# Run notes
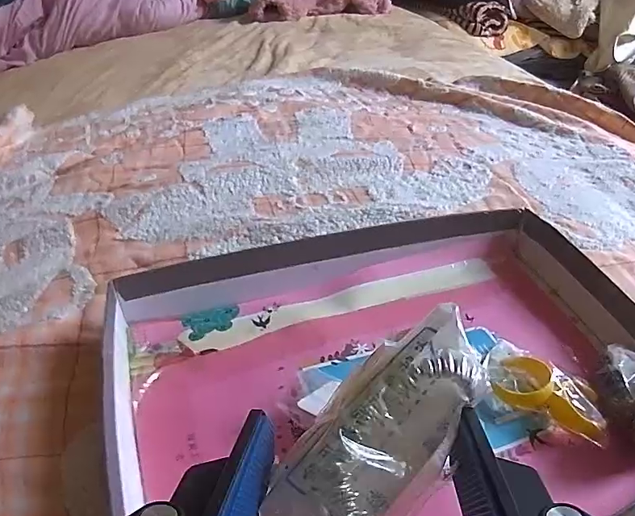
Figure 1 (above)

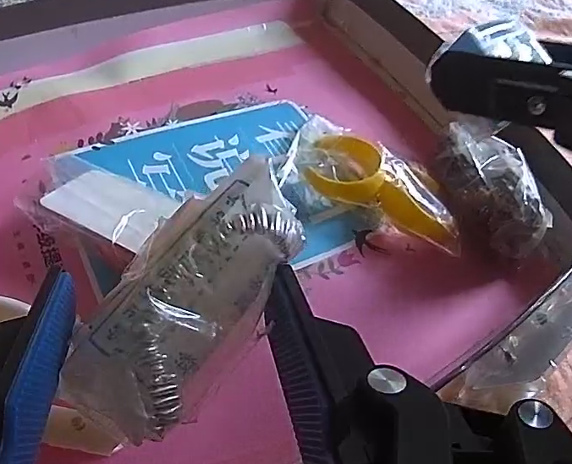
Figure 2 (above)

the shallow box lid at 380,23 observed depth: 28.7 centimetres
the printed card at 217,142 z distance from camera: 22.3 centimetres
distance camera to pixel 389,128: 26.0 centimetres
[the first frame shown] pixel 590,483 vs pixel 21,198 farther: Pixel 21,198
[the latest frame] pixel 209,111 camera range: 23.6 centimetres
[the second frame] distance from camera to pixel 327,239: 20.9 centimetres
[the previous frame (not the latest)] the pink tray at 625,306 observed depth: 27.1 centimetres
